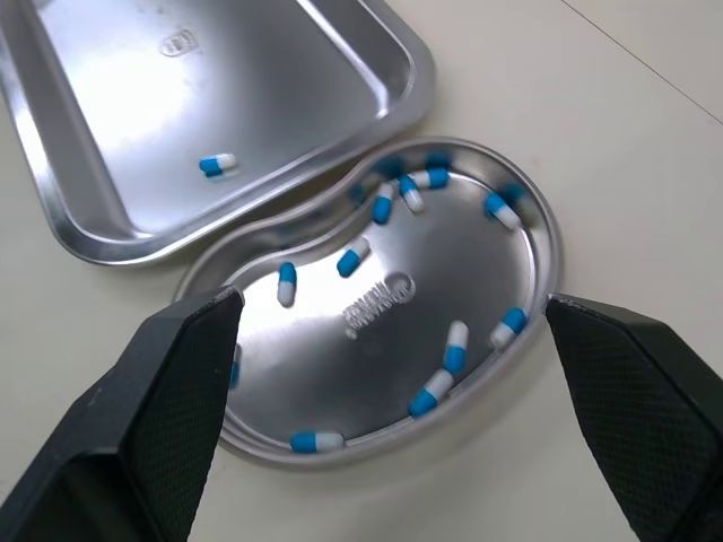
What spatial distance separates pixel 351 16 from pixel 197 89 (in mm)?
102

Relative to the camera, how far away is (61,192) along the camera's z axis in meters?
0.213

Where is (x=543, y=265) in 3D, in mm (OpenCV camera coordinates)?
(80, -4, 196)

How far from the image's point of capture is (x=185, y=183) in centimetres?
23.7

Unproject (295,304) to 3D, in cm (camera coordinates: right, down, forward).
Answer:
(-3.2, 1.4, 20.5)

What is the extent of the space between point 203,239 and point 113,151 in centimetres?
9.3

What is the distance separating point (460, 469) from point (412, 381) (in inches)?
1.52

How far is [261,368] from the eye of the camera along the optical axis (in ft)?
0.638

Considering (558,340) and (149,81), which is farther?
(149,81)

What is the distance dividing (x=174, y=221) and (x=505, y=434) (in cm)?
18.7

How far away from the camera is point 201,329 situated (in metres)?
0.076

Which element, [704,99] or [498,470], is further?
[704,99]

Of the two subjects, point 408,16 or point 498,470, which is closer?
point 498,470

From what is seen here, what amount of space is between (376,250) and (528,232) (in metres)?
0.072

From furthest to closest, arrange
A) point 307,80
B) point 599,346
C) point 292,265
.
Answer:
point 307,80 → point 292,265 → point 599,346

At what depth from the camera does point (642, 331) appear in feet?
0.240

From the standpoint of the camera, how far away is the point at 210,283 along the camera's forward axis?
20.2cm

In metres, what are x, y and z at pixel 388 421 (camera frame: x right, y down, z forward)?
(0.010, 0.060, 0.181)

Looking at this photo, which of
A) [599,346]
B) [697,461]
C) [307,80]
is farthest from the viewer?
[307,80]

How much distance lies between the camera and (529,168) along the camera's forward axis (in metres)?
0.232

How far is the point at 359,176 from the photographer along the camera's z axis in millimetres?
207

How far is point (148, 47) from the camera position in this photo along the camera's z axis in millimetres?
281

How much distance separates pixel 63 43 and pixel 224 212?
0.658ft
